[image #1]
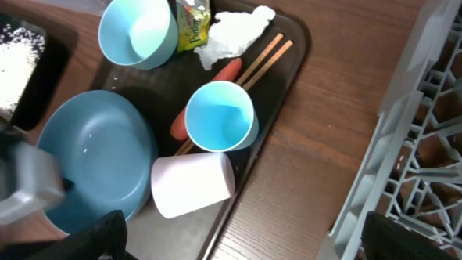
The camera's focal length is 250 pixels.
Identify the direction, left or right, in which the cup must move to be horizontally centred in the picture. Right
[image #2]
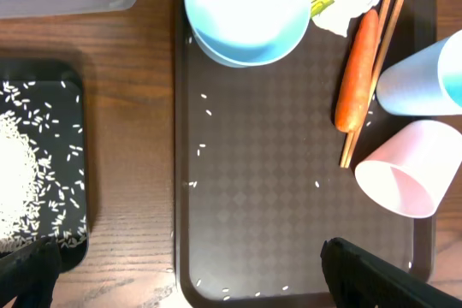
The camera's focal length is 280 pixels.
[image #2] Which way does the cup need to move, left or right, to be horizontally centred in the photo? Left
